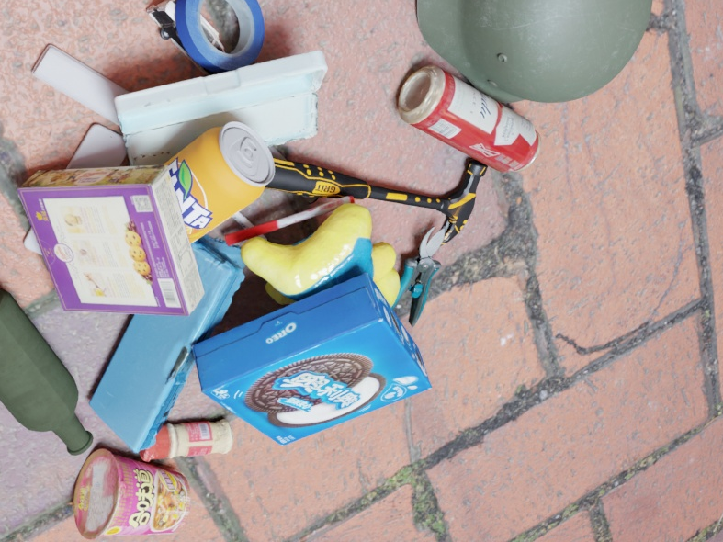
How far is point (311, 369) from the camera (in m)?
0.881
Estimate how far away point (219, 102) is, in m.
0.786
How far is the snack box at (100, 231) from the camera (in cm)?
80.2
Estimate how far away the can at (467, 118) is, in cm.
92.6
